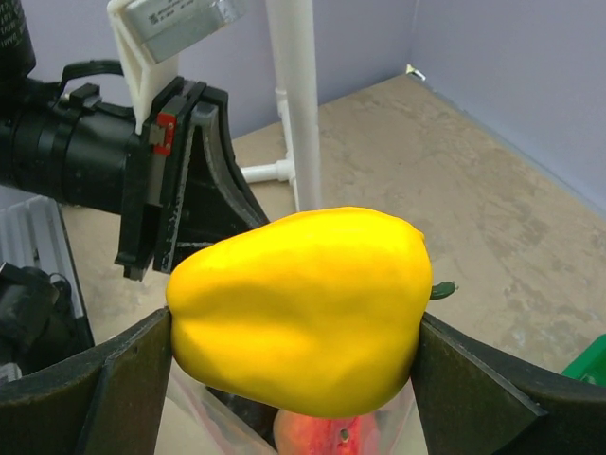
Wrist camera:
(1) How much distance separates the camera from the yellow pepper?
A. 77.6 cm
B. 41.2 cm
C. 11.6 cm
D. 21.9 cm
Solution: C.
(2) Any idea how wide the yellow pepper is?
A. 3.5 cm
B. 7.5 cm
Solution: B.
